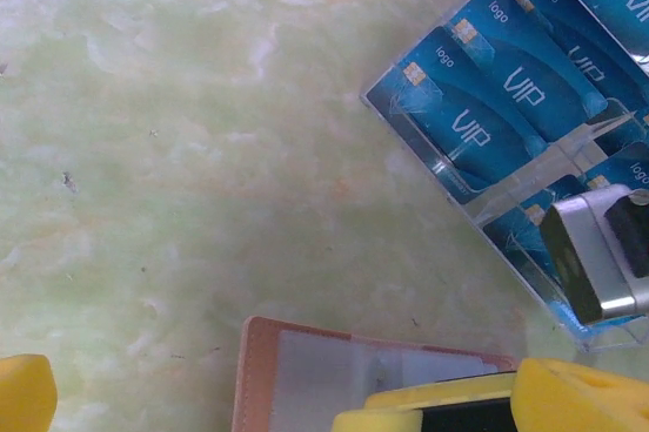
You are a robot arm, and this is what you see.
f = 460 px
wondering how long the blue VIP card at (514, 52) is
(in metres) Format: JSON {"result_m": 0.085}
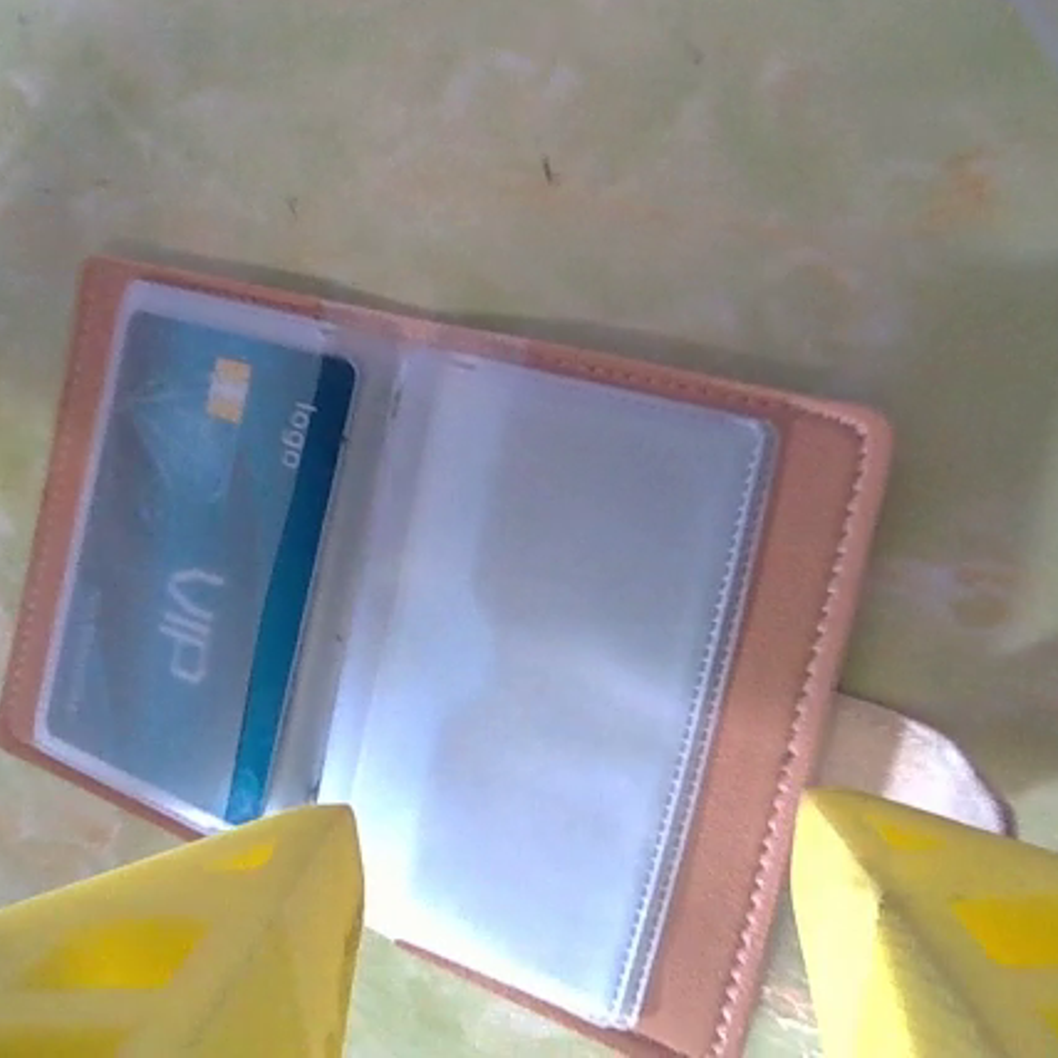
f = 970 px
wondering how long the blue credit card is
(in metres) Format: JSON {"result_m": 0.089}
